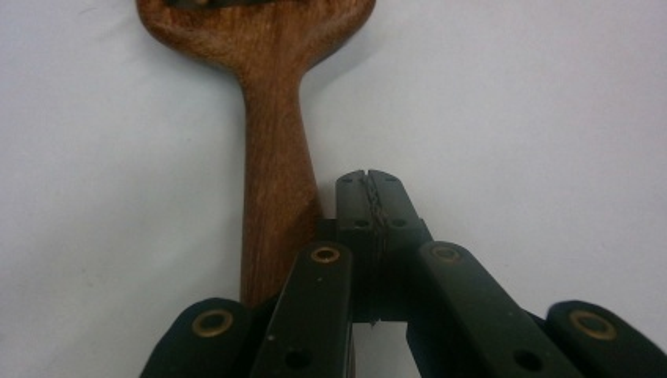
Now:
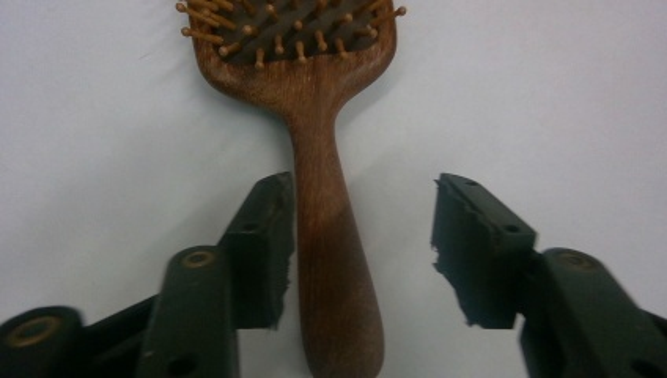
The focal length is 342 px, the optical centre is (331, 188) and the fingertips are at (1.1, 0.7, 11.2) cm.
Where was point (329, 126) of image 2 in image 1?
[290, 82]
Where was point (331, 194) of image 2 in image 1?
[287, 161]
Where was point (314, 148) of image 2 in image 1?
[269, 106]
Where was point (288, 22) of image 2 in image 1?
out of view
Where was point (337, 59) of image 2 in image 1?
[303, 5]
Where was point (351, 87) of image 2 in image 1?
[320, 38]
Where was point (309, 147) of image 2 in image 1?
[263, 104]
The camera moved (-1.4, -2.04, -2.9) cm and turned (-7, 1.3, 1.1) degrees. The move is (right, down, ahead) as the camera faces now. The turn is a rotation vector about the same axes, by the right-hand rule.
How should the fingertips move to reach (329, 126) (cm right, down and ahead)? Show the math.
In image 1: (290, 82)
Lens distortion: small
Without the rotation = (290, 82) rotated by (7, -1.3, -1.1) degrees = (277, 35)
Shift in y = 35 - 126 = -91 px
Pixels from centre = 35 - 188 = -153 px
Depth = (focal length × move down - pixels from centre × move ahead) / shift = (342 × (-2.04) - (-153) × (-2.9)) / (-91) = (-697.68 - 443.7) / (-91) = -1141.38 / (-91) = 12.5 cm
Right of the camera = (x - centre x) × depth / focal length = (329 - 331) × 12.5 / 342 = -0.1 cm
Down from the camera = (y - centre y) × depth / focal length = (126 - 188) × 12.5 / 342 = -2.3 cm
Offset = (right, down, depth) - fingertips = (-0.1, -2.3, 12.5) - (1.1, 0.7, 11.2) = (-1.2, -3.0, 1.3) cm
Between the fingers? no
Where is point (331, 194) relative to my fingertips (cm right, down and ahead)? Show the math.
In image 1: (287, 161)
Lens distortion: small
Without the rotation = (287, 161) rotated by (7, -1.3, -1.1) degrees = (277, 119)
Shift in y = 119 - 194 = -75 px
Pixels from centre = 119 - 188 = -69 px
Depth = (focal length × move down - pixels from centre × move ahead) / shift = (342 × (-2.04) - (-69) × (-2.9)) / (-75) = (-697.68 - 200.1) / (-75) = -897.78 / (-75) = 12.0 cm
Right of the camera = (x - centre x) × depth / focal length = (331 - 331) × 12.0 / 342 = 0.0 cm
Down from the camera = (y - centre y) × depth / focal length = (194 - 188) × 12.0 / 342 = 0.2 cm
Offset = (right, down, depth) - fingertips = (0.0, 0.2, 12.0) - (1.1, 0.7, 11.2) = (-1.1, -0.5, 0.8) cm
Between the fingers? maybe
